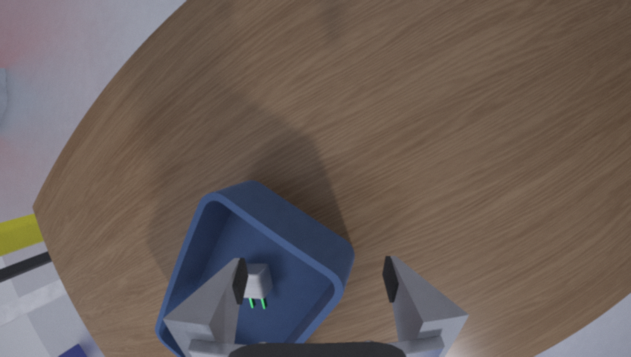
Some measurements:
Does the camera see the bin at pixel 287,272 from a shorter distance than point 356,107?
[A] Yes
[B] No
B
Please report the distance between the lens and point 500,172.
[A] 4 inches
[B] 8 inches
B
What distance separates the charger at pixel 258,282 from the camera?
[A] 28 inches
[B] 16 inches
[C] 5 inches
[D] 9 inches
D
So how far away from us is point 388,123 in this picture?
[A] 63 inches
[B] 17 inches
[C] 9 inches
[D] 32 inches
C
